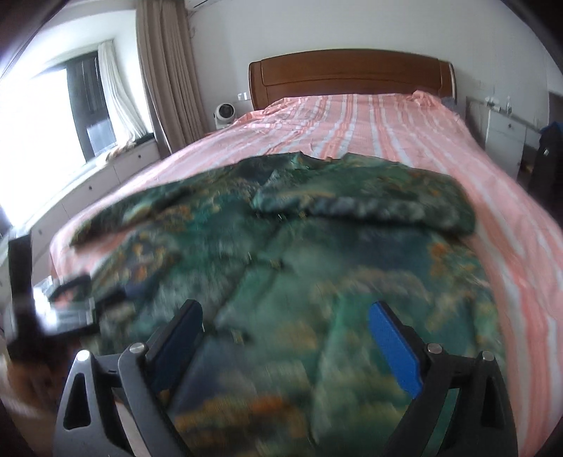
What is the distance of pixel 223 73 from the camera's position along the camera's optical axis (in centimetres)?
169.7

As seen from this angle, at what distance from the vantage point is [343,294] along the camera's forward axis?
183mm

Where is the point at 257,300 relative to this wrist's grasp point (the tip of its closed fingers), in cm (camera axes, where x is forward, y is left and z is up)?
(6.7, 2.6, -1.9)

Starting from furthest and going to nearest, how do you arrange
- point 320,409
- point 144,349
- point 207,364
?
point 207,364, point 320,409, point 144,349

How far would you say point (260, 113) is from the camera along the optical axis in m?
1.634

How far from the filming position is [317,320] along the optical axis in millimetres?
169

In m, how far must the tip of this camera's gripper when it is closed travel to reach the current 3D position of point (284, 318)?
0.056

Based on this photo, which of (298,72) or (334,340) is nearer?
(334,340)

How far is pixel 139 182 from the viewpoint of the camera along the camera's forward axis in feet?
2.252

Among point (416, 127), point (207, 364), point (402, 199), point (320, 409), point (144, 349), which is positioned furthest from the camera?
point (416, 127)

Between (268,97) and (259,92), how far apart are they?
111mm

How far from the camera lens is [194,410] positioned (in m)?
0.118

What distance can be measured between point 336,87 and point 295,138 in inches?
41.62

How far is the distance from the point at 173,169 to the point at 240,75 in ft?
5.706

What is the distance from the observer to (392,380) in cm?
11.5

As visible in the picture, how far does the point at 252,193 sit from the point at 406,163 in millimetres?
426

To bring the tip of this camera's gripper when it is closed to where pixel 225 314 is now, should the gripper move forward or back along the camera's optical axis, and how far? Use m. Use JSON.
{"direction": "forward", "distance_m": 0.059}

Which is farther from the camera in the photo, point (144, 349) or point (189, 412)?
point (189, 412)

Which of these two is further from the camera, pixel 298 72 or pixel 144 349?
pixel 298 72

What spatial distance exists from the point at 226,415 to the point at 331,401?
0.076 metres

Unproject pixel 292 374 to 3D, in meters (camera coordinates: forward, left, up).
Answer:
(0.137, -0.007, -0.098)

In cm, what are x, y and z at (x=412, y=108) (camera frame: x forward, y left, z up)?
(108.7, -89.1, 91.7)

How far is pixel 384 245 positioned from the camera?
8.69 inches

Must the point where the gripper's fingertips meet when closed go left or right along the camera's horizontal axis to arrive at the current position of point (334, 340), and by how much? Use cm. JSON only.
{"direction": "right", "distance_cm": 3.8}

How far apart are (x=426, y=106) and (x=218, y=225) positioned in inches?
64.22

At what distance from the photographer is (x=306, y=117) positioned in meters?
1.163

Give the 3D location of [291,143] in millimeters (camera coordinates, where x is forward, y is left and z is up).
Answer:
(733, -28, 357)
